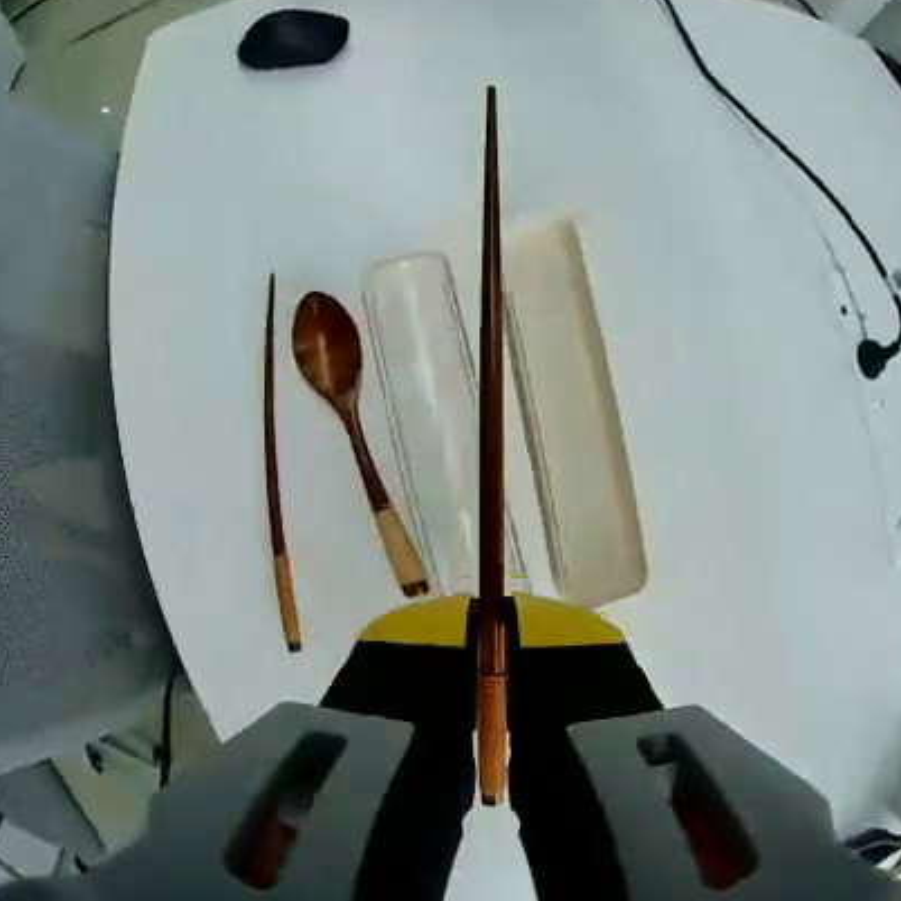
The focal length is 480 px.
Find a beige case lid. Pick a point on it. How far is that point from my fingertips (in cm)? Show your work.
Where the fingertips would meet: pixel (520, 578), depth ≈ 12.8 cm
Beige case lid: pixel (570, 411), depth ≈ 28.0 cm
Ahead = object depth - fingertip depth = 28.0 - 12.8 = 15.2 cm
Right of the fingertips ≈ 4.2 cm
Down from the fingertips ≈ -4.0 cm
Total distance = √(ahead² + right² + down²) = √(15.2² + 4.2² + (-4.0)²) = 16.3 cm
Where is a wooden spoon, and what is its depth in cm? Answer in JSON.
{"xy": [350, 422], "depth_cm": 26.7}
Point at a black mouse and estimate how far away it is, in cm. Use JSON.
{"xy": [292, 36], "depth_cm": 29.7}
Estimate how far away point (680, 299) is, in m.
0.32
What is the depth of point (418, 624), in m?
0.09
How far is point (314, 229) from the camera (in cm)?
29.2
